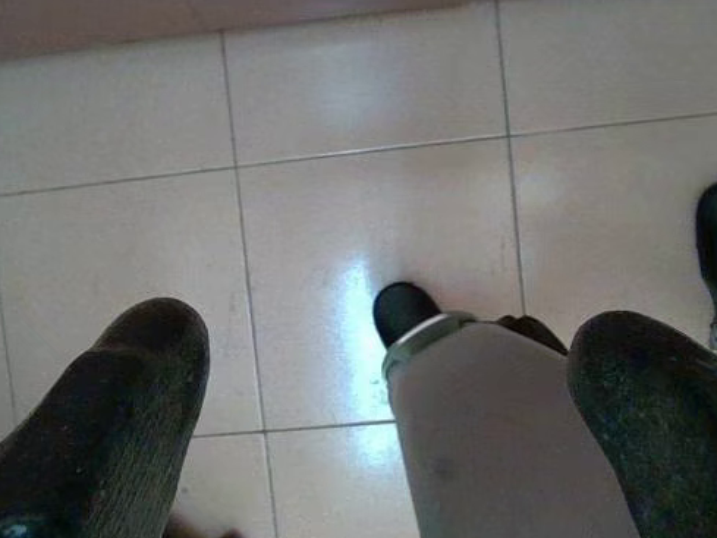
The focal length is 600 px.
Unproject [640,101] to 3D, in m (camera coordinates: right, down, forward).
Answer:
(0.284, -0.169, 0.601)

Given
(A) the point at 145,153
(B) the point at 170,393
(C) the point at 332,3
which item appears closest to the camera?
(B) the point at 170,393

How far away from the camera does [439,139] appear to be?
0.61m

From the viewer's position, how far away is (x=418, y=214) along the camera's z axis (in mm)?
621

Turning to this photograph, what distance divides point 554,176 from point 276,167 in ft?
0.95

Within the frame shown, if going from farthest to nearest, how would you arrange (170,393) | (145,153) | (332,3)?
(145,153) → (332,3) → (170,393)

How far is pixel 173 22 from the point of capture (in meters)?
0.58

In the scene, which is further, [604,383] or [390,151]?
[390,151]

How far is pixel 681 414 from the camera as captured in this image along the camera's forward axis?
73 mm

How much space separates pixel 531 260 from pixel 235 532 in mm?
445

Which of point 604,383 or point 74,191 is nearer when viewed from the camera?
point 604,383

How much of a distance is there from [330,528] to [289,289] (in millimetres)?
270

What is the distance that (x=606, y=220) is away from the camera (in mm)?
611

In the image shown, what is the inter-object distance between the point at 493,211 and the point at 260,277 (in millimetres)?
256

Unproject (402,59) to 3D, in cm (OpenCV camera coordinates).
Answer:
(4.4, -21.6, 61.1)

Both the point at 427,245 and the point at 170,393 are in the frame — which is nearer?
the point at 170,393

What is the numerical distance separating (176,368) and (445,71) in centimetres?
57.8

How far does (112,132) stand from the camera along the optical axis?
63.2 centimetres

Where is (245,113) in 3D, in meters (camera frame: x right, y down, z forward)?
(-0.121, -0.165, 0.626)

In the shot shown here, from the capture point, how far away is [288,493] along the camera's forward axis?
0.64m

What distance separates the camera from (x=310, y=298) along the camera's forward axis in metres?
0.63

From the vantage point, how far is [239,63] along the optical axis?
0.62m

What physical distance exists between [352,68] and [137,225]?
286 mm
